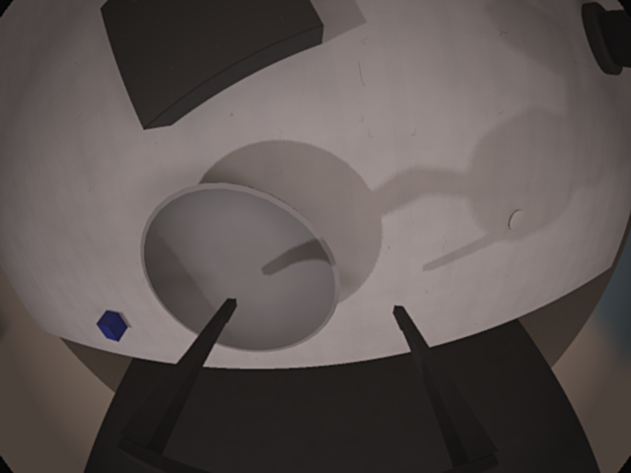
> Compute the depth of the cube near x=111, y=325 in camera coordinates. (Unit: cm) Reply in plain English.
19.7cm or so.
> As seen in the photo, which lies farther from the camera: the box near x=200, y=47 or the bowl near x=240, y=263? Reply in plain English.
It would be the bowl.
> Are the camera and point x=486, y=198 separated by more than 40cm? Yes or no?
No
